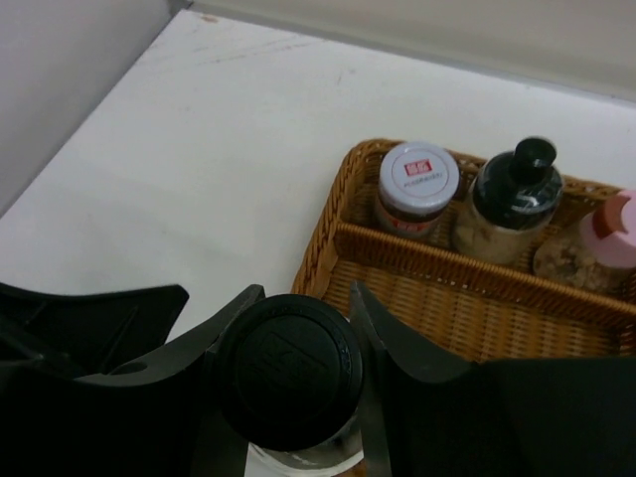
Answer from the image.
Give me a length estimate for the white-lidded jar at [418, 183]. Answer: roughly 7.8 centimetres
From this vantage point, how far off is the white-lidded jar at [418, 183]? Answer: roughly 30.3 centimetres
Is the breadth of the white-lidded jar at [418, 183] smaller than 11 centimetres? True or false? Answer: true
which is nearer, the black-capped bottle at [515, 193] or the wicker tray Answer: the black-capped bottle
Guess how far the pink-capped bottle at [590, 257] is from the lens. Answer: roughly 28.9 centimetres
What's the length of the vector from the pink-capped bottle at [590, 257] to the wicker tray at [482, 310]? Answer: roughly 9.7 centimetres
